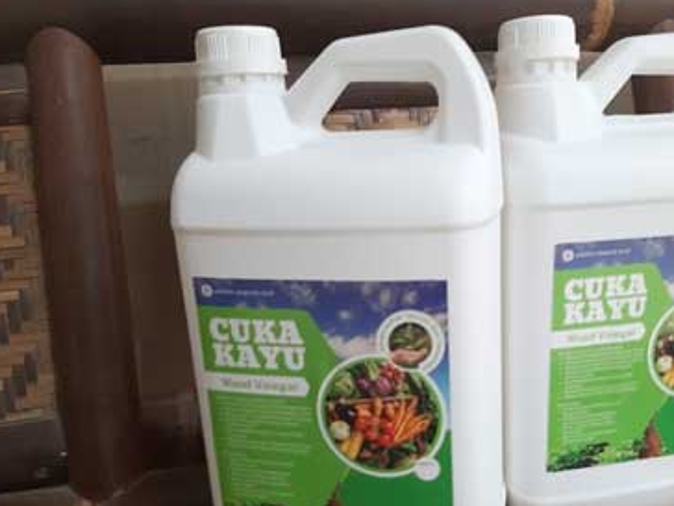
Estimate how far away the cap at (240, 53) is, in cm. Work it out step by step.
Opposite edges: (195, 51), (281, 49)
True size ≈ 4.9 cm
Size in the image = √((281 - 195)² + (51 - 49)²) = 86 px
Focal length ≈ 690 px
Depth = focal length × true size / size in the image = 690 × 4.9 / 86 = 39.3 cm
